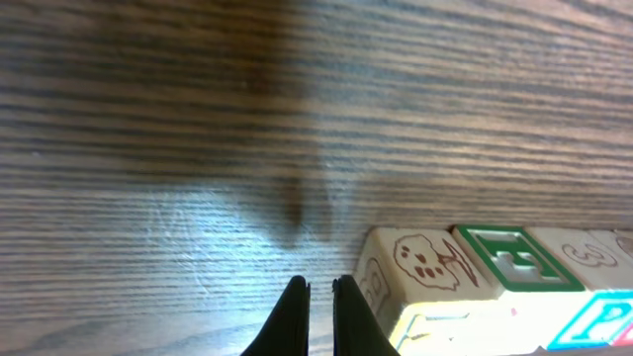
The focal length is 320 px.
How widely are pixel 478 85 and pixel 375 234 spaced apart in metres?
0.053

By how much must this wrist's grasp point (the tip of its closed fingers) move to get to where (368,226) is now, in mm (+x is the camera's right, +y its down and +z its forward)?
(18, -18, 11)

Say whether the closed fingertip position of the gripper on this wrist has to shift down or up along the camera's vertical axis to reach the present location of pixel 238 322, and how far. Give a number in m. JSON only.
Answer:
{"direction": "down", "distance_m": 0.021}

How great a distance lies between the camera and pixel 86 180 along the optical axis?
0.081m

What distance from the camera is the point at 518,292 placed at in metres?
0.090

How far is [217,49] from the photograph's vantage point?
70 mm

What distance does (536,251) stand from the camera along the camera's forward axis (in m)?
0.107

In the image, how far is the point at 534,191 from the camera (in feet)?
0.363

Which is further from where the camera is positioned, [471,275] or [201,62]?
[471,275]

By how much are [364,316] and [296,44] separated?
0.062m

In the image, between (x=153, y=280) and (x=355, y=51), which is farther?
(x=153, y=280)

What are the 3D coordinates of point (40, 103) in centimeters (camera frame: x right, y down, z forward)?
(-6.1, -1.7, 7.0)

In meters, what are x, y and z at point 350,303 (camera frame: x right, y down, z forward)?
(0.008, 0.029, 0.075)

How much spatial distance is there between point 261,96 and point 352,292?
53mm

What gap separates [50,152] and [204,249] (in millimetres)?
46

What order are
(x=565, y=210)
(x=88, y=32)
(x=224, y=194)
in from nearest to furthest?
(x=88, y=32) < (x=224, y=194) < (x=565, y=210)

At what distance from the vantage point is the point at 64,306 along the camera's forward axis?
3.98 inches

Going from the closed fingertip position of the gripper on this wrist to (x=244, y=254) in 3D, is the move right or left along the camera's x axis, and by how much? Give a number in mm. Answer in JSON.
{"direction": "left", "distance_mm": 22}

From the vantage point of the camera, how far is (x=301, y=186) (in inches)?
3.66

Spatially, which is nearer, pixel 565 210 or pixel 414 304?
pixel 414 304

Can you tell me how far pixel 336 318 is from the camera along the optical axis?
81mm

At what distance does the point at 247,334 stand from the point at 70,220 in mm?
75

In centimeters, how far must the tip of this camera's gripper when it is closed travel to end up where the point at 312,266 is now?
1.6

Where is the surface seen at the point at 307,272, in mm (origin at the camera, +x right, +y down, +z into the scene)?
(-4, 33, 112)

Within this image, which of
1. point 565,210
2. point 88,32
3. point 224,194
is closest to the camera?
point 88,32

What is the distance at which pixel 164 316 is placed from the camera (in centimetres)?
11.2

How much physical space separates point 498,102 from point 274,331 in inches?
3.27
